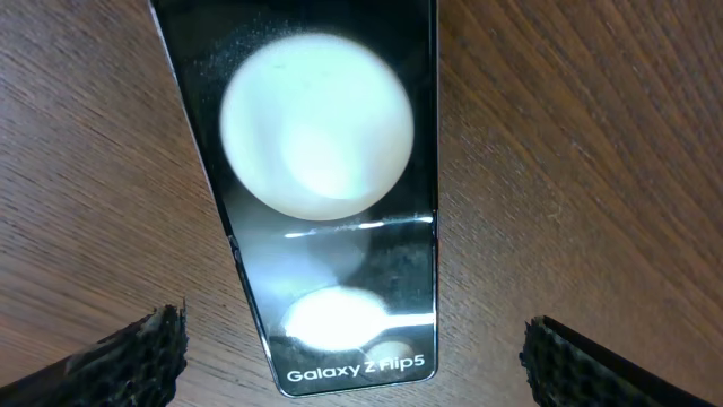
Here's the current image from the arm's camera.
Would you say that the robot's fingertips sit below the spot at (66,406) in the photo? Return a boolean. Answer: False
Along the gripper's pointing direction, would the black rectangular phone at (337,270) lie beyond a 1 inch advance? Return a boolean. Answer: True
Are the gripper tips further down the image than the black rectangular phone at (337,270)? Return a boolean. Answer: True
